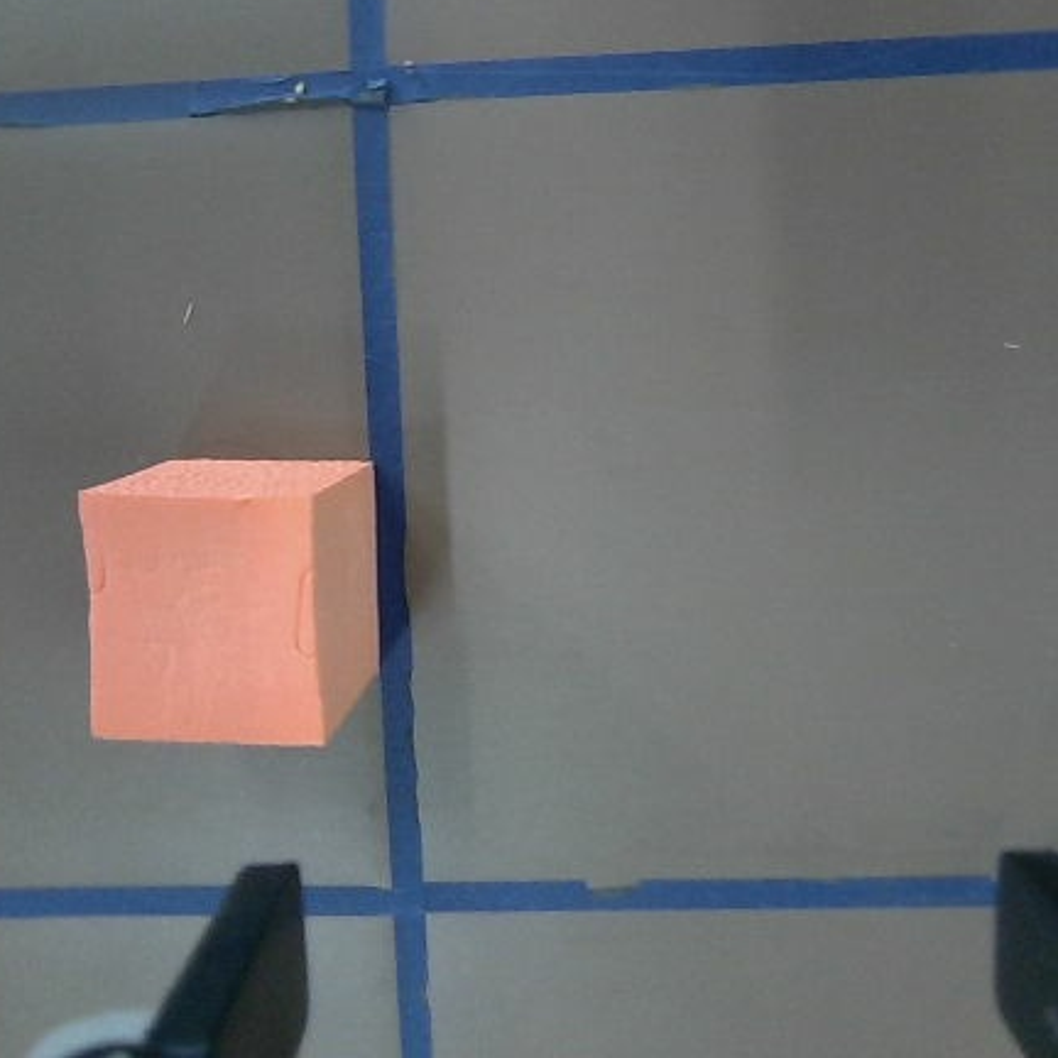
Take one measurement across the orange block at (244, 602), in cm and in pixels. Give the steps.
True size ≈ 7.5 cm
Edge pixels: (91, 602), (375, 602)
Size in pixels = 375 - 91 = 284 px
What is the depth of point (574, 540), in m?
0.32
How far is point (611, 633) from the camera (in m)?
0.33
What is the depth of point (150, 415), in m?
0.33
